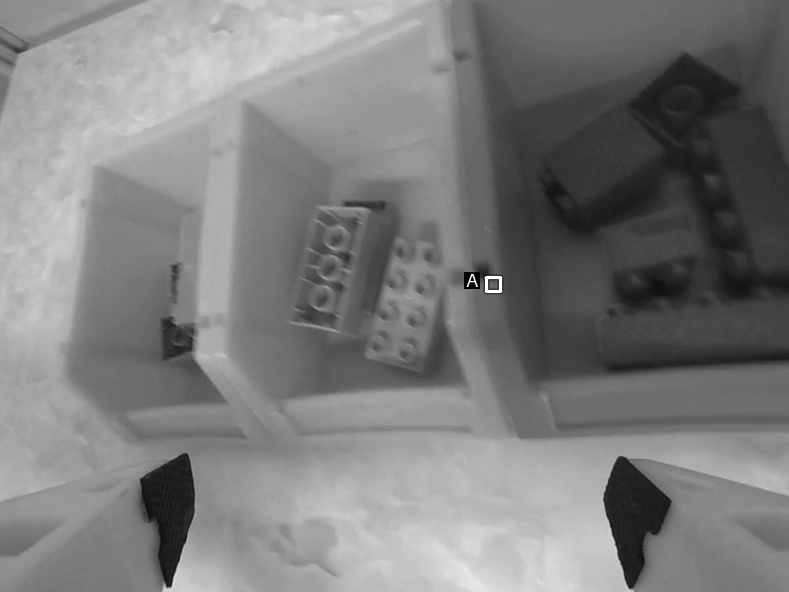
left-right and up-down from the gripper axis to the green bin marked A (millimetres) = right 33, then up 7
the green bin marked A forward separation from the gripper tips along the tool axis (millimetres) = 79
